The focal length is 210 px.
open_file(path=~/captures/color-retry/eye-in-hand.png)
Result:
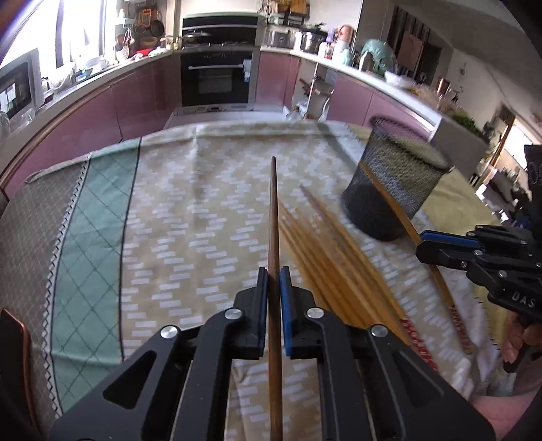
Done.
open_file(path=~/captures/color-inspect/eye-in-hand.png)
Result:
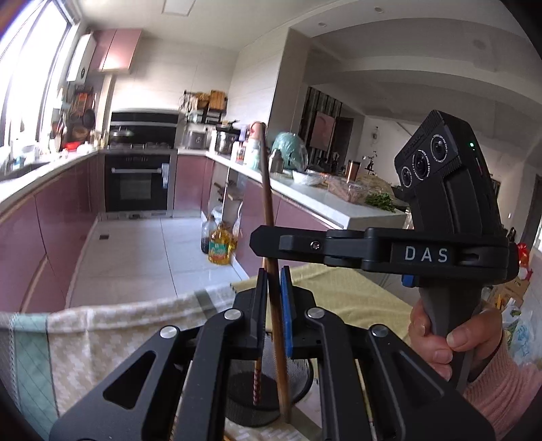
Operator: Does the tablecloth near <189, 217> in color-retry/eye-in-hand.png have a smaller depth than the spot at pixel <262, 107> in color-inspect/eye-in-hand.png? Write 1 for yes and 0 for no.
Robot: 1
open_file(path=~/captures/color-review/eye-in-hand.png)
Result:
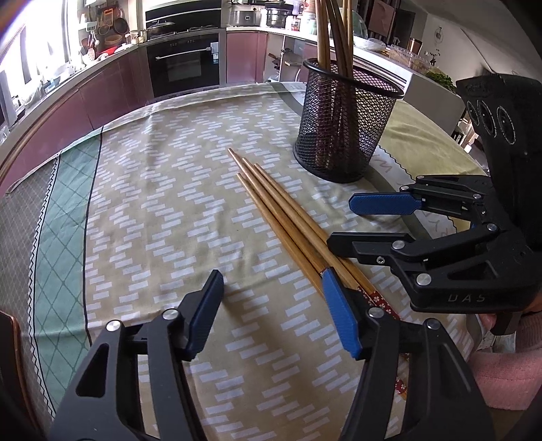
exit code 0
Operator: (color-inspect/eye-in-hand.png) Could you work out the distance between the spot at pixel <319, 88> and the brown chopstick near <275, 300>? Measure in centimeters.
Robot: ~392.4 cm.
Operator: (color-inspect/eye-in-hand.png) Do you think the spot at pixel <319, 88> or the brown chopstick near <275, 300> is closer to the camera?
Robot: The brown chopstick near <275, 300>.
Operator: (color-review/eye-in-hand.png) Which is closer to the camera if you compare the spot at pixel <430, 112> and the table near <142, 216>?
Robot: The table near <142, 216>.
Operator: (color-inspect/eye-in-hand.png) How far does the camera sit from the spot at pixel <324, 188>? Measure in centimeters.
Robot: ~111.8 cm.
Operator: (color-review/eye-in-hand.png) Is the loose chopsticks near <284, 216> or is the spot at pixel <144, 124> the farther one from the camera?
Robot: The spot at pixel <144, 124>.
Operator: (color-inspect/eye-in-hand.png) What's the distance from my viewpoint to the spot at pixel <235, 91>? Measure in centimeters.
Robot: ~221.9 cm.
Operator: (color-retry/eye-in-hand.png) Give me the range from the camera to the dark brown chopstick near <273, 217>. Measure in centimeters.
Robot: ~16.1 cm.
